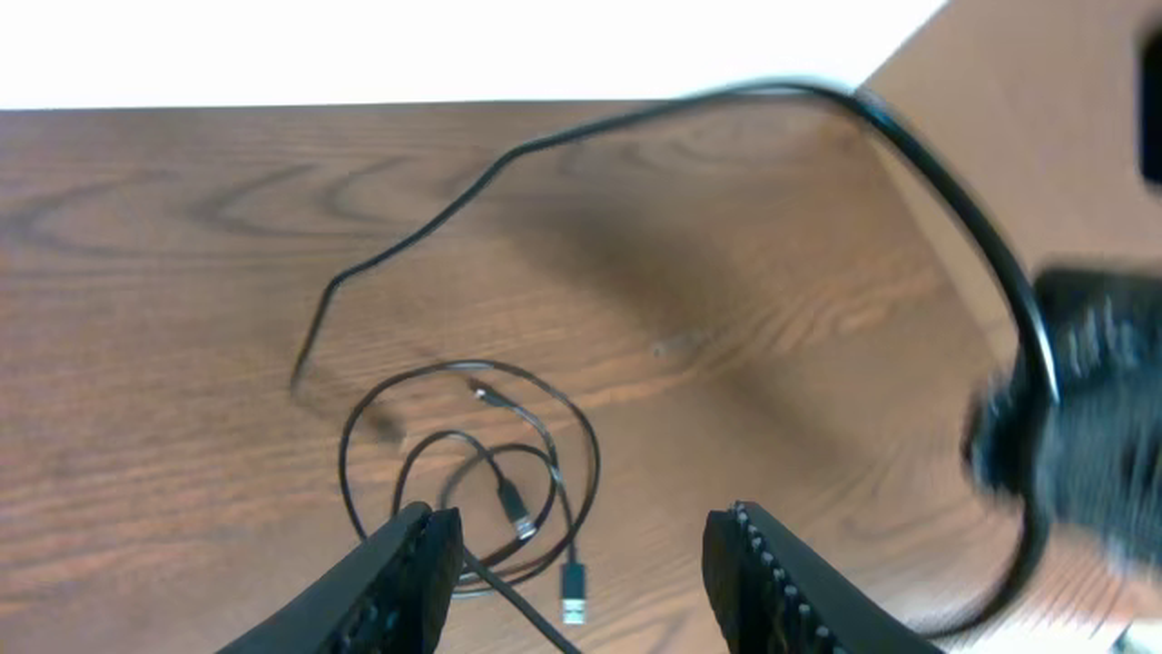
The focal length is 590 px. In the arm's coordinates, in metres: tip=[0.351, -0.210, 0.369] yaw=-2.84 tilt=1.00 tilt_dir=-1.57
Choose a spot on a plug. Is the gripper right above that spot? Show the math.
Plug: at (571, 571)
Going straight down, the gripper lands at: (352, 606)
Error right in the picture: about 0.160 m
Error up in the picture: about 0.029 m
Picture right, in the arm's axes = (cos(yaw), sin(yaw)) = (cos(-2.84), sin(-2.84)) = (-0.955, -0.297)
Picture up, in the arm's axes = (-sin(yaw), cos(yaw)) = (0.297, -0.955)
Move = error right * picture right + error up * picture up = 0.160 * (-0.955, -0.297) + 0.029 * (0.297, -0.955) = (-0.144, -0.075) m
Target = tip + move = (0.351, -0.210) + (-0.144, -0.075) = (0.207, -0.285) m
Distance to move = sqrt((-0.144)^2 + (-0.075)^2) = 0.162 m
Lined up (within 0.02 m)? 0.162 >= 0.02, so no
